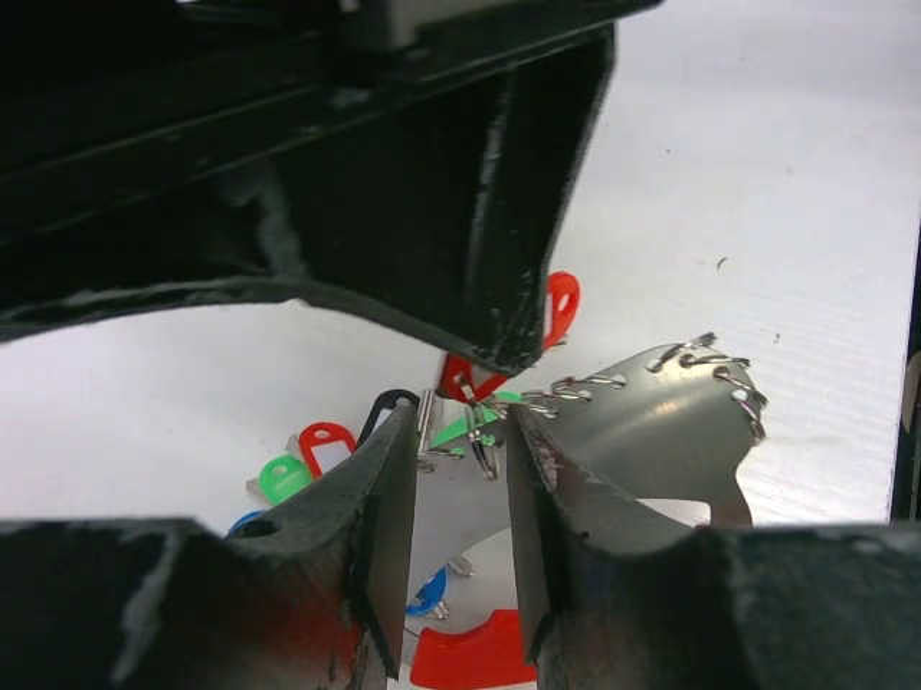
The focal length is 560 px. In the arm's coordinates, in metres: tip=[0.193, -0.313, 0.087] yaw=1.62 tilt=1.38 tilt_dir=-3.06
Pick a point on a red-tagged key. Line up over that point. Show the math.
Red-tagged key: pixel (462, 373)
Where the gripper would land: (460, 416)
Error right in the picture: about 0.005 m
Error up in the picture: about 0.002 m
Picture right, in the arm's axes = (cos(yaw), sin(yaw)) = (cos(1.62), sin(1.62)) = (-0.049, 0.999)
Picture up, in the arm's axes = (-sin(yaw), cos(yaw)) = (-0.999, -0.049)
Move = error right * picture right + error up * picture up = 0.005 * (-0.049, 0.999) + 0.002 * (-0.999, -0.049) = (-0.002, 0.005) m
Goal = tip + move = (0.193, -0.313) + (-0.002, 0.005) = (0.191, -0.308) m
Distance to move = sqrt((-0.002)^2 + 0.005^2) = 0.005 m
Lined up before moving (within 0.02 m)? 0.005 < 0.02, so yes
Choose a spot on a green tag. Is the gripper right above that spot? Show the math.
Green tag: pixel (285, 475)
Where the gripper would land: (460, 416)
Error right in the picture: about -0.088 m
Error up in the picture: about 0.007 m, after correcting for the viewing angle (in raw pixels, the point is below the landing spot)
Picture right, in the arm's axes = (cos(yaw), sin(yaw)) = (cos(1.62), sin(1.62)) = (-0.049, 0.999)
Picture up, in the arm's axes = (-sin(yaw), cos(yaw)) = (-0.999, -0.049)
Move = error right * picture right + error up * picture up = -0.088 * (-0.049, 0.999) + 0.007 * (-0.999, -0.049) = (-0.003, -0.088) m
Goal = tip + move = (0.193, -0.313) + (-0.003, -0.088) = (0.190, -0.401) m
Distance to move = sqrt((-0.003)^2 + (-0.088)^2) = 0.088 m
Lined up (within 0.02 m)? 0.088 >= 0.02, so no
